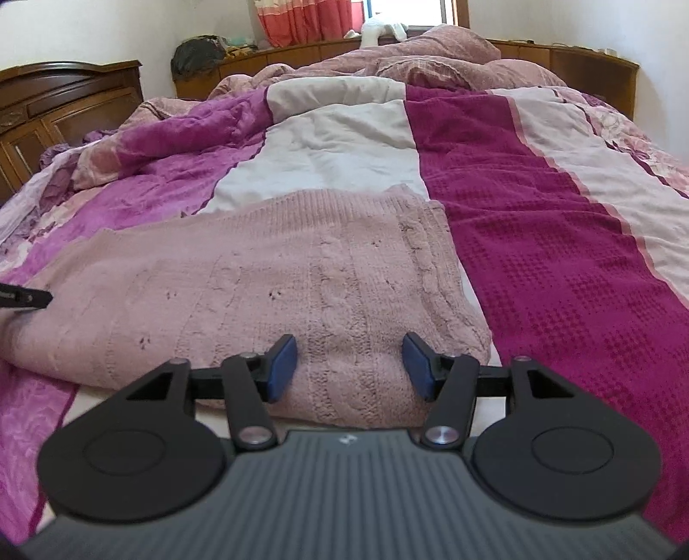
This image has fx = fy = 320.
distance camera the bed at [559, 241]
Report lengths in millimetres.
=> approximately 223mm
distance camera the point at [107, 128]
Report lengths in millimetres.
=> approximately 1178mm
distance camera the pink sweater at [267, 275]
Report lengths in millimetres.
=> approximately 210mm
